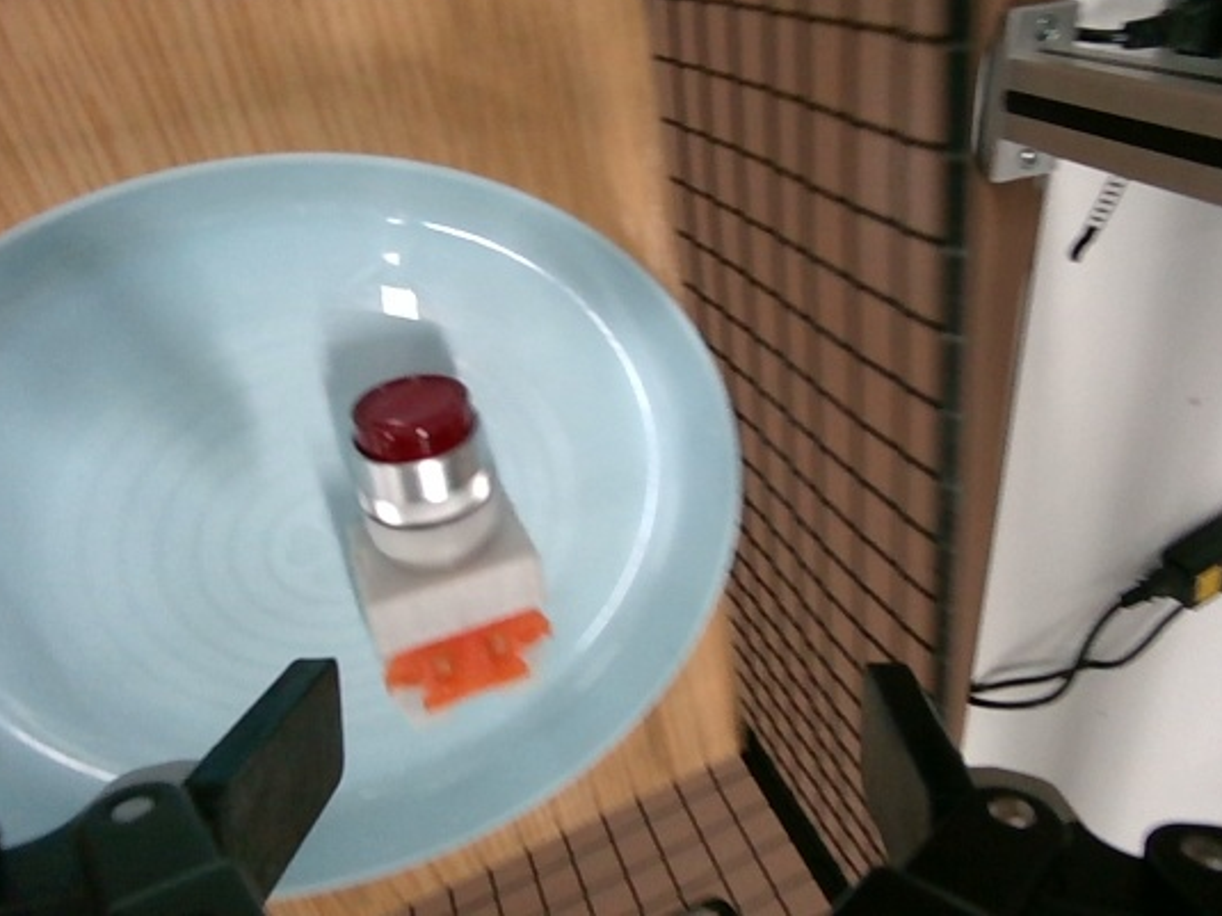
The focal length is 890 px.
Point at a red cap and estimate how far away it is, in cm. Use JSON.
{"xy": [414, 421], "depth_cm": 17.5}
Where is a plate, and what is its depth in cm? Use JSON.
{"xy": [124, 391], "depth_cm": 16.7}
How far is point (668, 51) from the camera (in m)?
0.178
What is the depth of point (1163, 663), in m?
0.736
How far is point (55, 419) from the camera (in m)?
0.164
